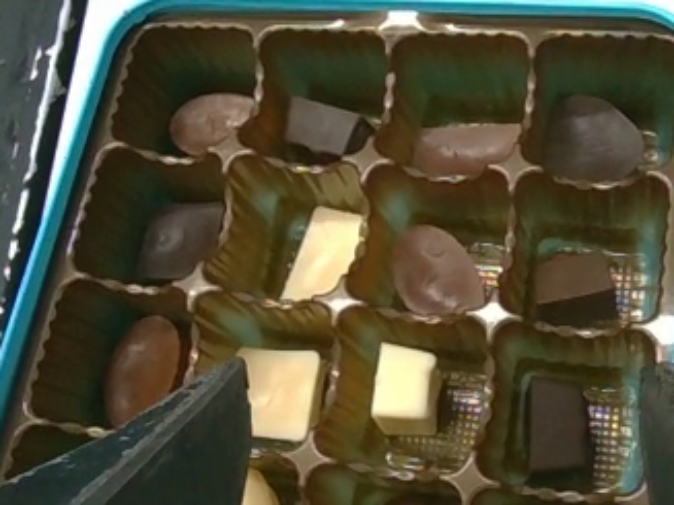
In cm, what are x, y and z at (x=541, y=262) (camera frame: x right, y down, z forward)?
(6.1, 0.3, 26.1)

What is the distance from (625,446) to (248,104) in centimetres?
16.7

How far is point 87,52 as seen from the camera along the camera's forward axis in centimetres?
37.0

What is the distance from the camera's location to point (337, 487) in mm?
242

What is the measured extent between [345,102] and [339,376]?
9.5cm

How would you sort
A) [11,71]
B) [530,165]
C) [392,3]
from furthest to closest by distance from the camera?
[11,71]
[392,3]
[530,165]

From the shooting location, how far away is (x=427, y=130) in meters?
0.283

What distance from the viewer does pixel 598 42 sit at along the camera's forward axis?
24.8cm

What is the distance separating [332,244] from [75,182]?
0.080 metres

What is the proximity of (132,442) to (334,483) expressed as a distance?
0.140 m

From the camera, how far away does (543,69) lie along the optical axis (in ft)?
0.851

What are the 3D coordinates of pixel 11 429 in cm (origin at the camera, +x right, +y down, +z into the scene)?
(-8.9, 4.9, 25.8)

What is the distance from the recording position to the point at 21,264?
0.342 m

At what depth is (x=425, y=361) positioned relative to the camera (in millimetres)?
247

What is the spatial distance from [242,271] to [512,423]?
0.094 metres

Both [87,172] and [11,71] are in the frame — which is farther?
[11,71]

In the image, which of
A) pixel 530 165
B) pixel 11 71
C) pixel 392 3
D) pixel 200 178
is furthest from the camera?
pixel 11 71

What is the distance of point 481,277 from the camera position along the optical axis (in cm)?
27.1

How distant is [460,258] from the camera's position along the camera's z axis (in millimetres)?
264

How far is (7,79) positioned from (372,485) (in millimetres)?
233

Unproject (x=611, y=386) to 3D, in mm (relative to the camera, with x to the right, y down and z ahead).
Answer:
(81, 39, 253)

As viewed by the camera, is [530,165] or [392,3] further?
[392,3]

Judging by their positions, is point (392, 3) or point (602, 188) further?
point (392, 3)
